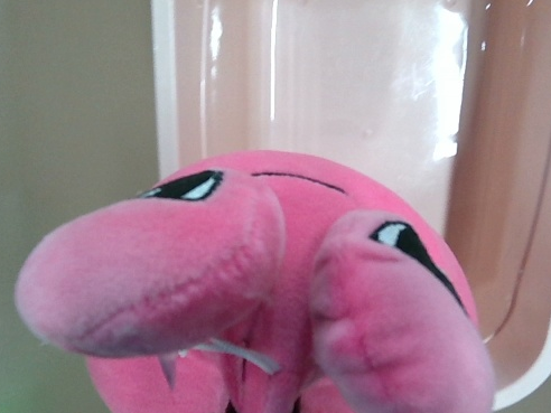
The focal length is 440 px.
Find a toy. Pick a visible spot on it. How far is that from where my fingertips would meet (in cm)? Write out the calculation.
Where the fingertips would meet: at (271, 401), depth ≈ 16.4 cm
Toy: at (268, 280), depth ≈ 11.8 cm
Forward = object depth - fingertip depth = 11.8 - 16.4 = -4.6 cm
Right of the fingertips ≈ 0.2 cm
Down from the fingertips ≈ -5.0 cm
Straight-line distance = √(forward² + right² + down²) = √((-4.6)² + 0.2² + (-5.0)²) = 6.8 cm
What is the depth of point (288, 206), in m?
0.132
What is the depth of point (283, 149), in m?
0.363
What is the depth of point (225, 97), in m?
0.298
